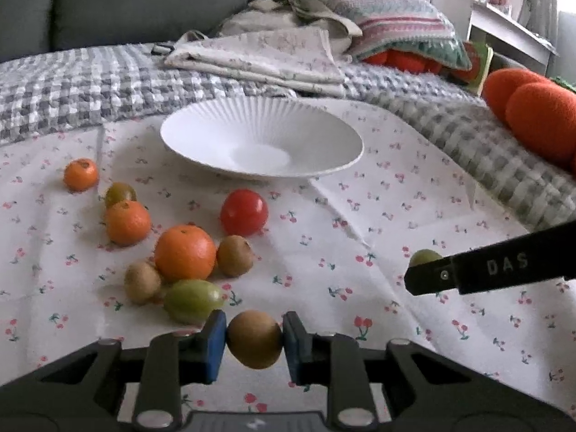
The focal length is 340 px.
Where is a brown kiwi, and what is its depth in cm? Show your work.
Pixel: (255, 339)
Edges: (254, 310), (254, 369)
Span in the image = 369 - 310 = 59 px
Physical span ~ 2.4 cm
Depth = focal length * physical span / span in the image = 340 * 2.4 / 59 = 13.8 cm
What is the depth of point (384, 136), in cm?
42.8
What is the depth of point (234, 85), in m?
0.499
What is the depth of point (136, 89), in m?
0.453
